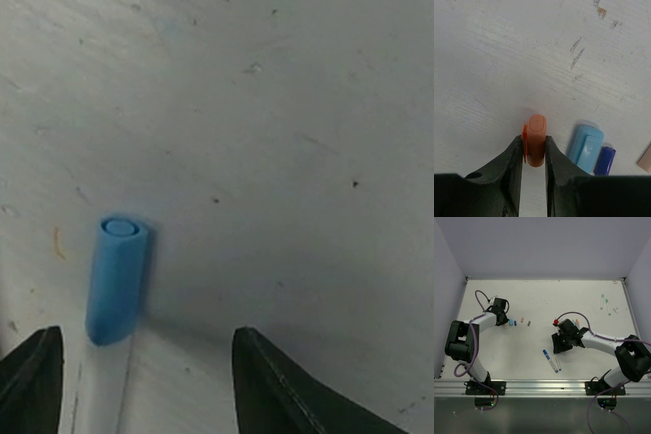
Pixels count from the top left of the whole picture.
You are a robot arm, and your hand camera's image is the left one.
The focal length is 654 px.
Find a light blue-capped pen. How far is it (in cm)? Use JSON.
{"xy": [94, 408], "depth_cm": 17.7}
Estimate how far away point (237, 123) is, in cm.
14.0
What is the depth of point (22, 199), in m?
0.17
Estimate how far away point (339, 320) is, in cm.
15.0
